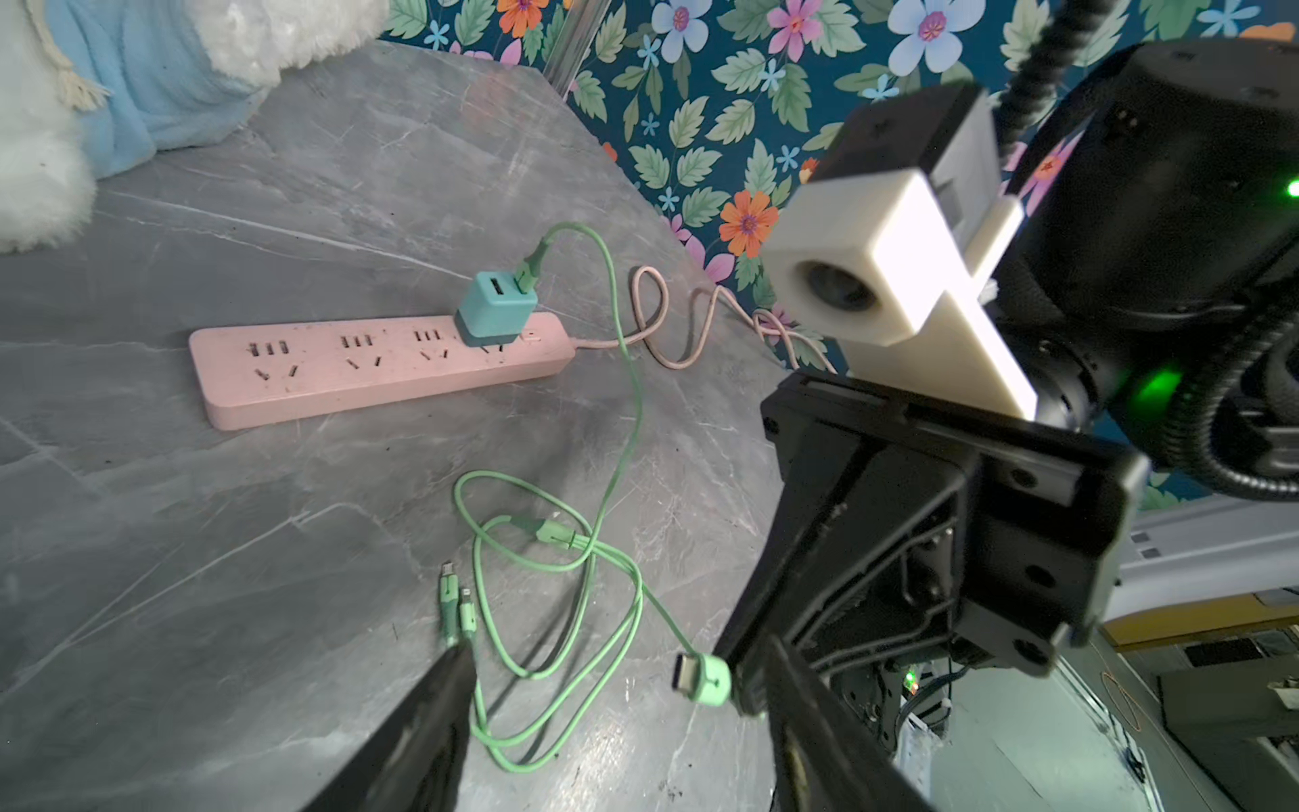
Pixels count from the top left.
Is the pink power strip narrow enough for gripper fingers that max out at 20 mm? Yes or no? No.
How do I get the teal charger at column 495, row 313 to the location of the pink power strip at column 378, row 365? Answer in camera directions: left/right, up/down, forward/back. 62 mm left, then 33 mm down, then 24 mm back.
